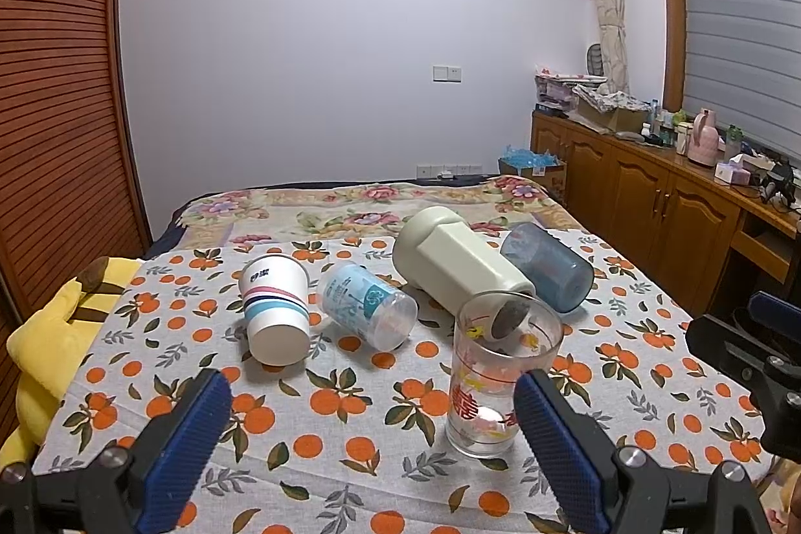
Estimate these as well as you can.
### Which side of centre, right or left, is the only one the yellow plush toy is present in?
Left

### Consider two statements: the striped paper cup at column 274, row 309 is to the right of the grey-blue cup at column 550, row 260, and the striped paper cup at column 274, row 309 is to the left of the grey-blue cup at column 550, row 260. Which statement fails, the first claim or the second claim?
The first claim

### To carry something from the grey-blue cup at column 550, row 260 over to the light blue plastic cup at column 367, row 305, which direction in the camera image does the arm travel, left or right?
Left

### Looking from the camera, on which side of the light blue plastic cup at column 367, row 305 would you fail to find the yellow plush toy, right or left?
Right

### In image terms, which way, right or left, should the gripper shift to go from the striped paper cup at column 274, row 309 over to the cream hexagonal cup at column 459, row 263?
Right

